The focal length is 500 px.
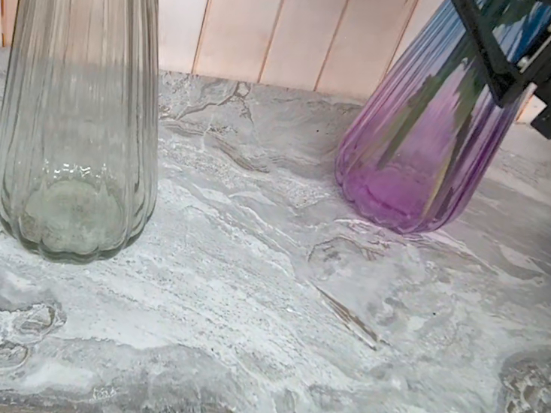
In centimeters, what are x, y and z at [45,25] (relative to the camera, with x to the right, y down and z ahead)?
(-10.9, -8.1, 22.3)

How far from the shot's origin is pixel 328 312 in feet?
1.105

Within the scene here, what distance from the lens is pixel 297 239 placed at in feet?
1.235

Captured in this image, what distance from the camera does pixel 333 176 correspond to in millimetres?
450

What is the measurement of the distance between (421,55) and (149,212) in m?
0.208

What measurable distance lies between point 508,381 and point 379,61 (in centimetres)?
35.1

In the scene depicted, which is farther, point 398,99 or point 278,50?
point 278,50

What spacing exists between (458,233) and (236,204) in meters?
0.186

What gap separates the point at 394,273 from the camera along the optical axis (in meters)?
0.383

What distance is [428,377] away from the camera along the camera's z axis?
32.6 centimetres

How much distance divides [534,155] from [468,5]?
323mm

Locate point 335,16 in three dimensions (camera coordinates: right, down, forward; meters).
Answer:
(0.057, -0.185, 0.547)

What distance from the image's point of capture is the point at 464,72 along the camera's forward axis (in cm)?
34.9

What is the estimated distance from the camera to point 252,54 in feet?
1.793

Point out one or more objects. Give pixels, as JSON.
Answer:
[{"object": "blue-to-purple glass vase", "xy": [416, 139]}]

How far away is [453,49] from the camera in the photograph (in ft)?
1.144

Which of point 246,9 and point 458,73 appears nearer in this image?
point 458,73

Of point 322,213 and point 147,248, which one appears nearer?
point 147,248
